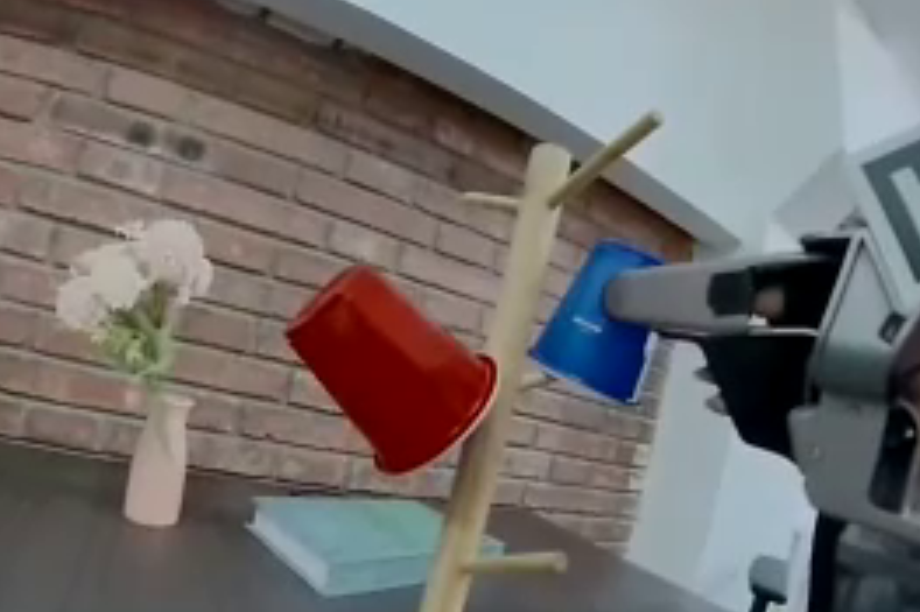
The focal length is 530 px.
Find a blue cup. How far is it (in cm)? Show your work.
Position in the image: (585, 351)
Opposite edges: (564, 297), (650, 337)
Size in the image = √((650 − 564)² + (337 − 297)²) = 95 px
True size ≈ 4.8 cm
Distance = focal length × true size ÷ size in the image = 530 × 4.8 ÷ 95 = 26.8 cm
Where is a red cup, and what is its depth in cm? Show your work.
Position in the image: (400, 375)
Opposite edges: (316, 295), (460, 438)
Size in the image = √((460 − 316)² + (438 − 295)²) = 203 px
True size ≈ 8.2 cm
Distance = focal length × true size ÷ size in the image = 530 × 8.2 ÷ 203 = 21.4 cm
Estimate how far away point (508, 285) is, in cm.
25.8
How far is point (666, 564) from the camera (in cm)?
105.7
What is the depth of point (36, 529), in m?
0.394
